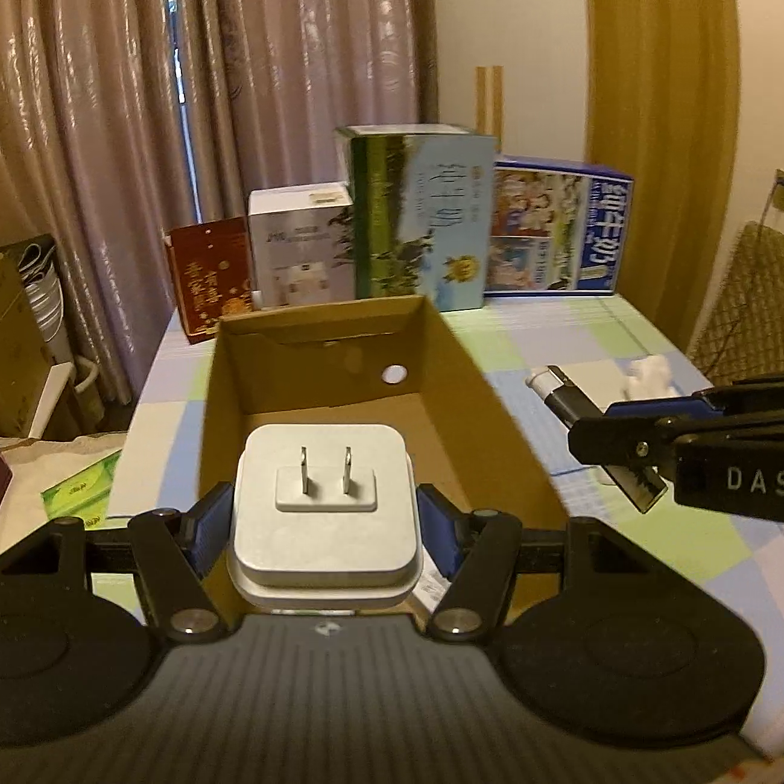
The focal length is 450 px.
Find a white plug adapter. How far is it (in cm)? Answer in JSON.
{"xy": [325, 518], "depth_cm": 12.7}
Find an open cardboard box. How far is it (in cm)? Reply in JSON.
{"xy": [483, 392], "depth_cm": 33.7}
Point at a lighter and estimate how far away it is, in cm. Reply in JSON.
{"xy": [555, 388], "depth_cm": 17.9}
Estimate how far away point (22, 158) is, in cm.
116.5
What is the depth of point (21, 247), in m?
1.200
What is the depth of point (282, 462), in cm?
14.2
